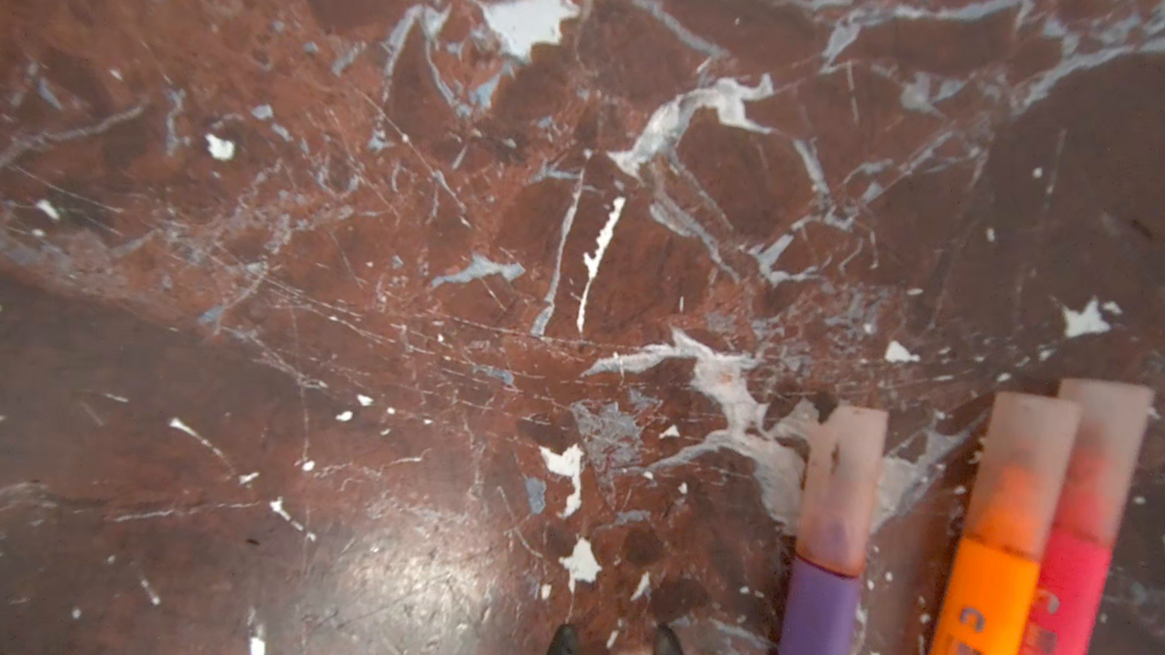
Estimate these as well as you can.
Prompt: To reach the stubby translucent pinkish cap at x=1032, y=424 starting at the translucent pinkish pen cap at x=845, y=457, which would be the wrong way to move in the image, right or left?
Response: Left

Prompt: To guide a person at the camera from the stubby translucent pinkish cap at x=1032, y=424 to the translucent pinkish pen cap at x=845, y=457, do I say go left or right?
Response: Left

